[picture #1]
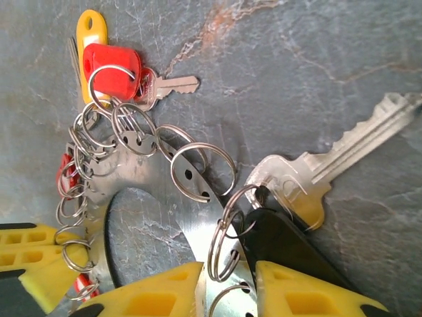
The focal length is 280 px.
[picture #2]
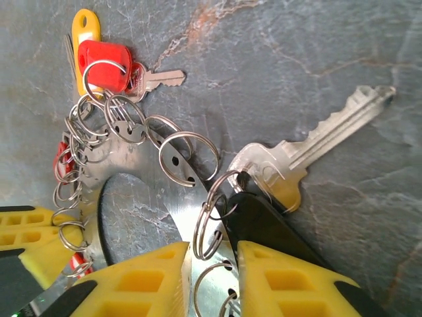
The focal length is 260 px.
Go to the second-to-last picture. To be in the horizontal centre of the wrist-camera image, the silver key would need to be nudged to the left.
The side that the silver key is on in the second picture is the right.
